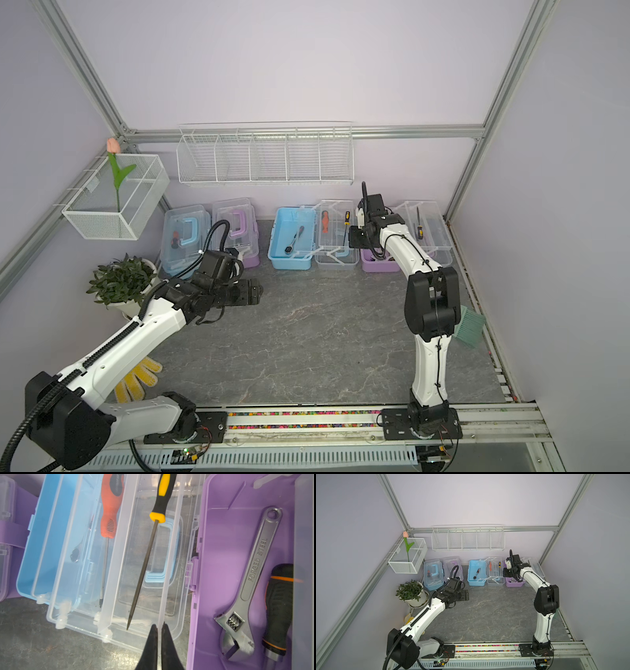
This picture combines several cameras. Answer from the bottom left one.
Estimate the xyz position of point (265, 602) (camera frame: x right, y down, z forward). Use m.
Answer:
(0.170, 0.048, 0.171)

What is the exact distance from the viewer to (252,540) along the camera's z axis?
189 millimetres

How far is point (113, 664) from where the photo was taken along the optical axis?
0.742ft

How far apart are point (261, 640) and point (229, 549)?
0.14 meters

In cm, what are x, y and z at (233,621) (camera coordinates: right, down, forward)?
(12.8, 8.1, 18.4)

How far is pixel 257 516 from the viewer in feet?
0.62

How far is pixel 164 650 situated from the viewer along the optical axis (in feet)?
0.23

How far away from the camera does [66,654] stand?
25.4 cm

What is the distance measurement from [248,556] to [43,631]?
0.48 m

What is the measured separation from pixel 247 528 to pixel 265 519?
0.092 ft

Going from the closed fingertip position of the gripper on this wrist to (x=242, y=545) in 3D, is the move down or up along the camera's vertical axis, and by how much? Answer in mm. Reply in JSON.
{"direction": "up", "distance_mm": 89}

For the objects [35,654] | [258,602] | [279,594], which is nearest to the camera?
[279,594]

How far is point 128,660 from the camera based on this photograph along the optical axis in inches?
8.66

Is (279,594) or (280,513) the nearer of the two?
(279,594)

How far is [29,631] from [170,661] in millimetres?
421

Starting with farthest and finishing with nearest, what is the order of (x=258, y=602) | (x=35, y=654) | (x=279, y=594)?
(x=35, y=654) → (x=258, y=602) → (x=279, y=594)

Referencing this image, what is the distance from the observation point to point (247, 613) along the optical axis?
0.18 metres

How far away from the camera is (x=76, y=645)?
0.25m

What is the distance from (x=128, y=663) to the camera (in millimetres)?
220

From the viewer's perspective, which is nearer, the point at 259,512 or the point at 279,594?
the point at 279,594

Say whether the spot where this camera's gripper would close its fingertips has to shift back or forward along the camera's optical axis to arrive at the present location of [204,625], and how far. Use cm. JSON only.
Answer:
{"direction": "forward", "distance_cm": 9.9}

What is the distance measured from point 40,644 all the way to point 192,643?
373 mm

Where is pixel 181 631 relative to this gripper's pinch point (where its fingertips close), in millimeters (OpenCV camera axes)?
(45, 57, 110)

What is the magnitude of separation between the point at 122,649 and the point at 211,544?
258mm

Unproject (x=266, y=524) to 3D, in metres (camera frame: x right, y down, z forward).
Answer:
(0.183, -0.071, 0.184)

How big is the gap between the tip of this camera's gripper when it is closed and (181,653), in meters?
0.14

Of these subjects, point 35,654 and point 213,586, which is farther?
point 35,654
